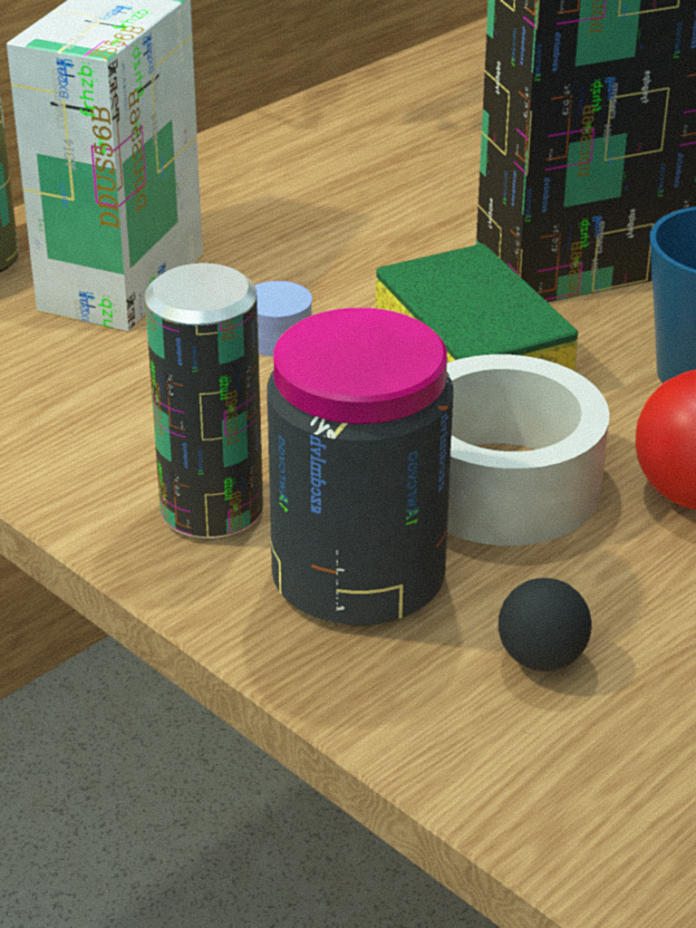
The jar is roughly eight centimetres across.
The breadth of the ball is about four centimetres.
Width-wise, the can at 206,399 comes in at five centimetres.
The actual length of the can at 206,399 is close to fourteen centimetres.
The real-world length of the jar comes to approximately fifteen centimetres.
